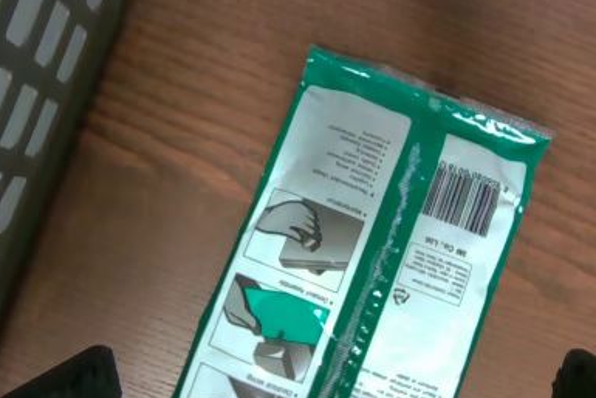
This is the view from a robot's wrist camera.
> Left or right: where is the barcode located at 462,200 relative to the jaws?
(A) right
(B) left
(A)
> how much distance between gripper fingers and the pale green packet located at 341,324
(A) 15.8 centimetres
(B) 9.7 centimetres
(A)
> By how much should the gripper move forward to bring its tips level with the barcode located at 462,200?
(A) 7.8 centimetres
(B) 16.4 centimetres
(B)
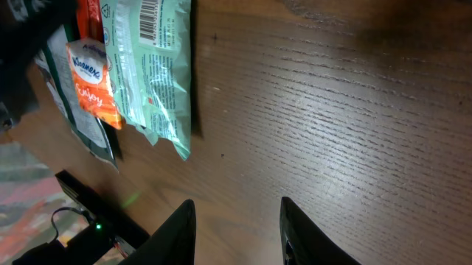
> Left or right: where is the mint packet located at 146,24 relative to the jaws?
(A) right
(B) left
(B)
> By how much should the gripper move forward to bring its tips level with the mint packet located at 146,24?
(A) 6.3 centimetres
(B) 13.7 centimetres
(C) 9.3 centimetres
(C)
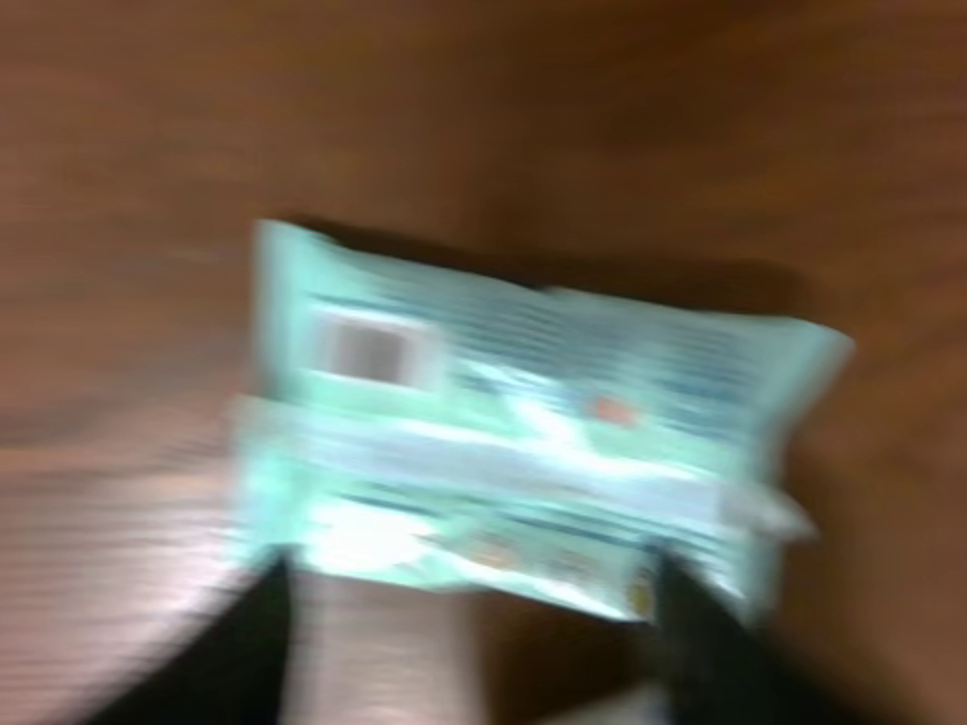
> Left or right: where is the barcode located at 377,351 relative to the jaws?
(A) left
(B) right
(A)
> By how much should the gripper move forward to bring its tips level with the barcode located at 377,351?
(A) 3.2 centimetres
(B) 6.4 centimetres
(B)
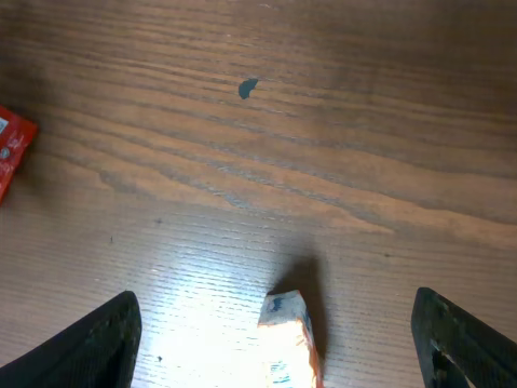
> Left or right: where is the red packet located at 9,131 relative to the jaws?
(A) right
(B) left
(B)
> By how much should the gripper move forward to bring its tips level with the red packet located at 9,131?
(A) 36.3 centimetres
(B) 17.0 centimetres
(B)
